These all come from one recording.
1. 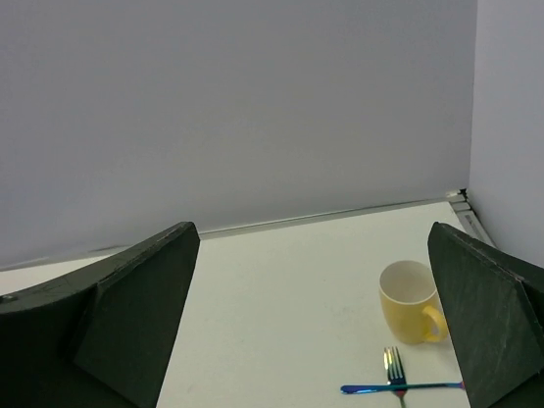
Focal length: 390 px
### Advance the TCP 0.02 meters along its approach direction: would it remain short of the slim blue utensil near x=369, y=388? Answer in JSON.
{"value": true}

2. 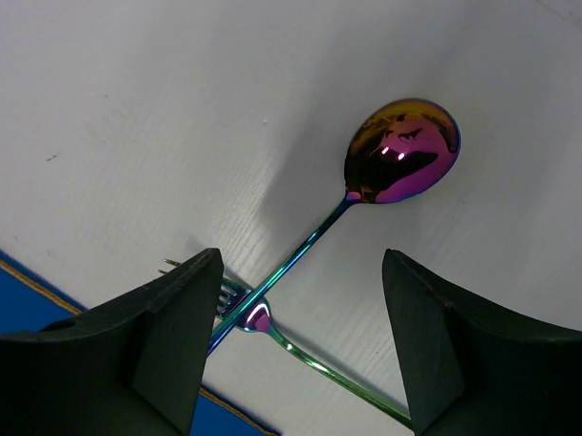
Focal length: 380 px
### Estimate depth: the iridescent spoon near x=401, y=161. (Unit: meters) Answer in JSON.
{"value_m": 0.153}

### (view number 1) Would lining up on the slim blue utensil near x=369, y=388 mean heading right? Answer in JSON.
{"value": true}

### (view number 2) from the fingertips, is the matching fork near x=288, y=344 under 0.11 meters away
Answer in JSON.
{"value": true}

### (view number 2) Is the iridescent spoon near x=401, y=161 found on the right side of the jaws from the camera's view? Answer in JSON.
{"value": true}

